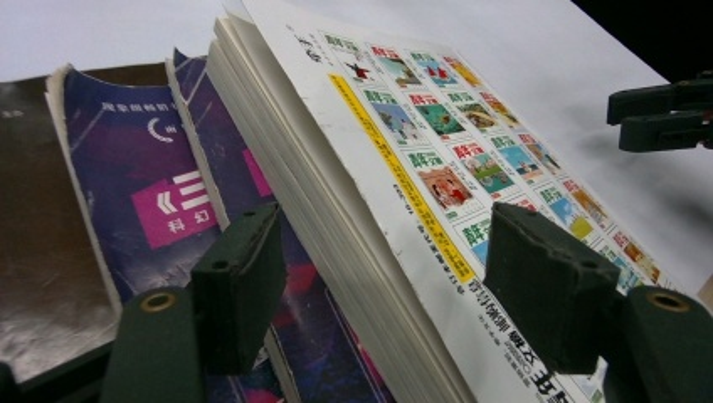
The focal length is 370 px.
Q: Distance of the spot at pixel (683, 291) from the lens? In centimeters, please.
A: 21.5 centimeters
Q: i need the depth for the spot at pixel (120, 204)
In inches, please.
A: 5.1 inches
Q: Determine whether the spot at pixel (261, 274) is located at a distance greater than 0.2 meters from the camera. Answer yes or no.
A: No
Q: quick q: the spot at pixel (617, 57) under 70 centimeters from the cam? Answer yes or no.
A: Yes
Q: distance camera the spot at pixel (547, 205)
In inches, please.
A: 7.1 inches
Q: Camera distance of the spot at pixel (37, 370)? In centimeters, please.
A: 10.7 centimeters
